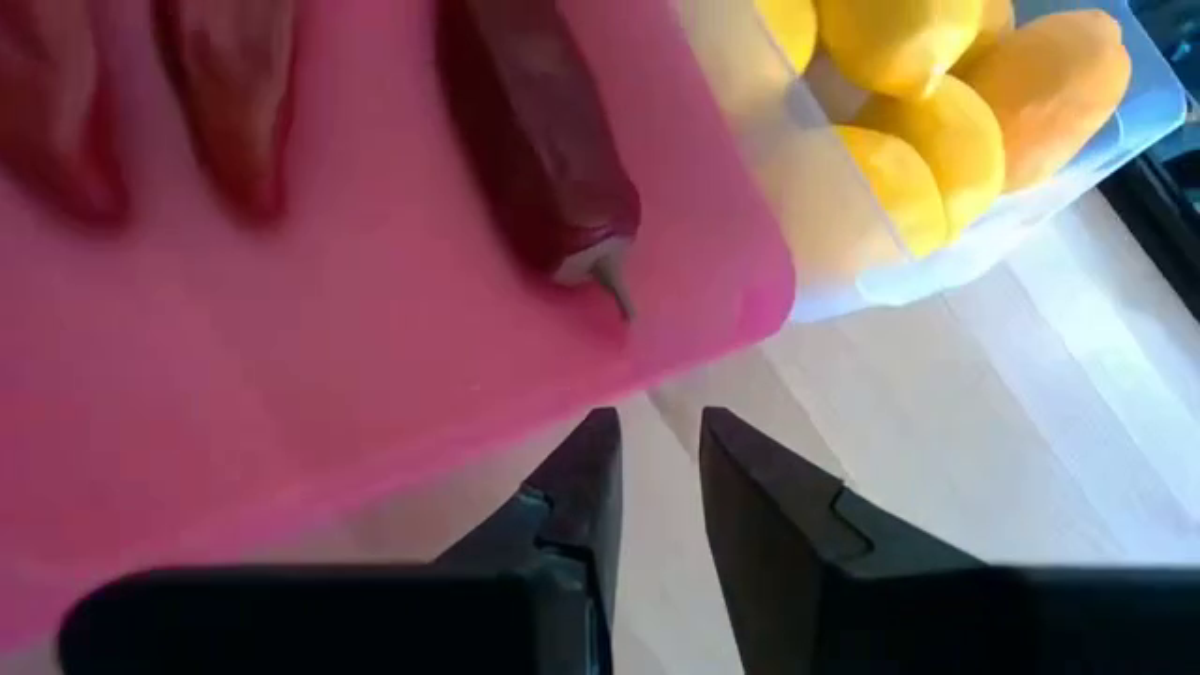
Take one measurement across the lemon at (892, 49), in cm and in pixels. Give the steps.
Physical size ≈ 4.4 cm
Edges: (827, 49), (966, 49)
Size in pixels = 966 − 827 = 139 px
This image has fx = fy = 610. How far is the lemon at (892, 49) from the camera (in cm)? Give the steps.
Distance from the camera = focal length × physical size ÷ size in pixels = 610 × 4.4 ÷ 139 = 19.3 cm
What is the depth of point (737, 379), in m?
0.21
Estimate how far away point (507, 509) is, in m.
0.07
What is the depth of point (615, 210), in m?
0.18
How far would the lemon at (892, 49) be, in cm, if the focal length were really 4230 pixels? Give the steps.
Distance from the camera = focal length × physical size ÷ size in pixels = 4230 × 4.4 ÷ 139 = 133.9 cm
